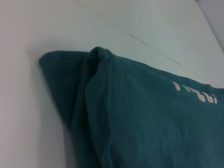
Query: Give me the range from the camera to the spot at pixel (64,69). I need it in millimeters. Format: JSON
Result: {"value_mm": 207}
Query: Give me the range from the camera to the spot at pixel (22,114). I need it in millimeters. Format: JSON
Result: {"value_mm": 163}
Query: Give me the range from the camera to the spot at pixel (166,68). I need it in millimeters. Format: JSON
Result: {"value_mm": 394}
